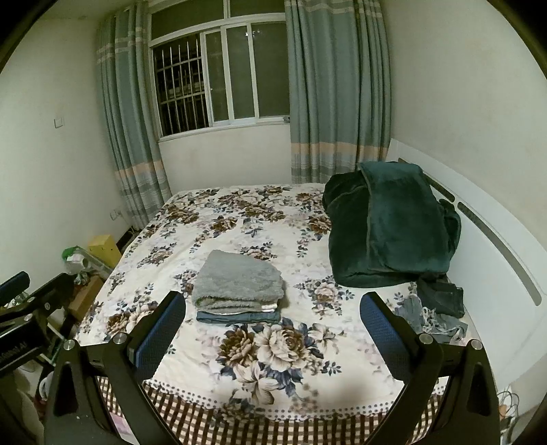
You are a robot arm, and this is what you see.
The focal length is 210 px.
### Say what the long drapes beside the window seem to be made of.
They seem to be made of fabric.

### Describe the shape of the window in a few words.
Tall and rectangular

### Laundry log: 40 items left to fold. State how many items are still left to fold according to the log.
There are 40 items left to fold.

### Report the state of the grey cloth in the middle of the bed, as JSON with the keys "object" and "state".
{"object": "grey cloth", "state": "folded"}

### How far from the camera would you say the dark green blanket @ (390, 225) is?
0.77 m

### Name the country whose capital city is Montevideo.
Montevideo is the capital of Uruguay.

